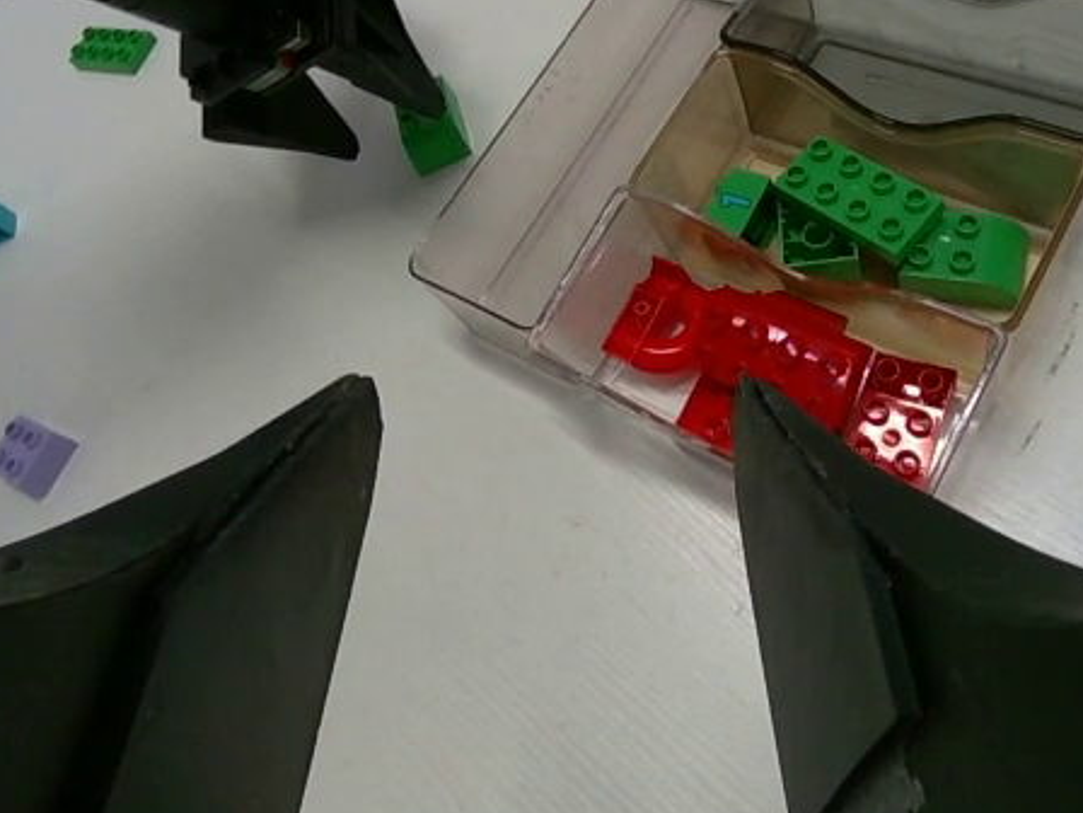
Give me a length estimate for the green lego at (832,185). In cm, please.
about 6.2cm
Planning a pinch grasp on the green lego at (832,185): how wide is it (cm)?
about 3.2cm
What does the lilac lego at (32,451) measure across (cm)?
about 3.5cm
